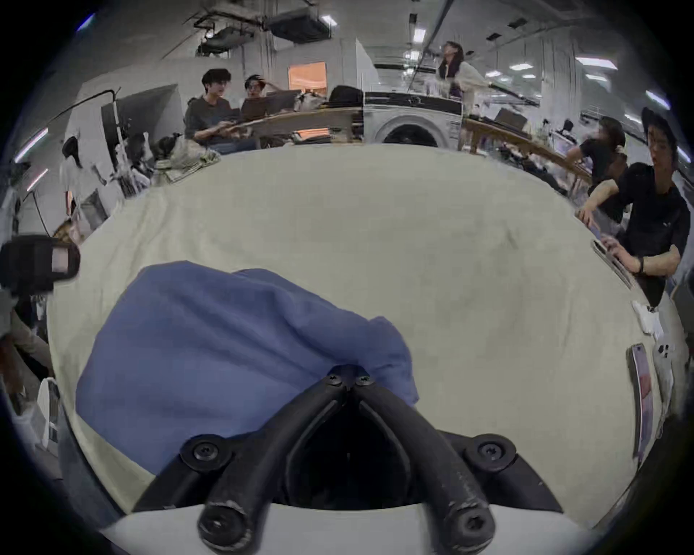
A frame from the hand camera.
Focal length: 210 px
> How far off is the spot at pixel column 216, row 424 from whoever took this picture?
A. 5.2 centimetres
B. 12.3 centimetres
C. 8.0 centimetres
C
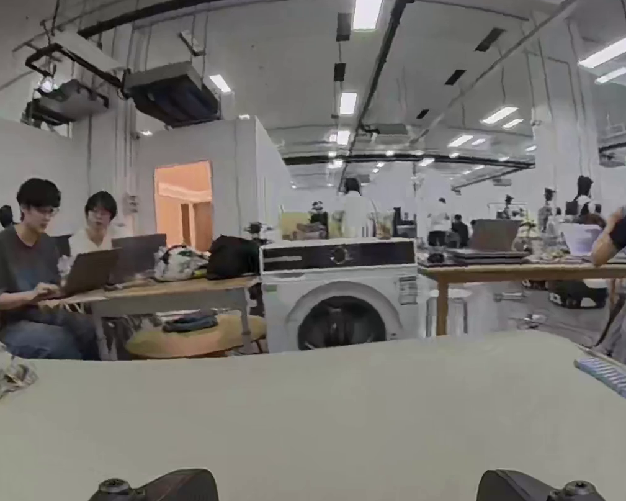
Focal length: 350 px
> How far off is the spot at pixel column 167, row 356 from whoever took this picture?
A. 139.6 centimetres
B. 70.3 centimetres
A
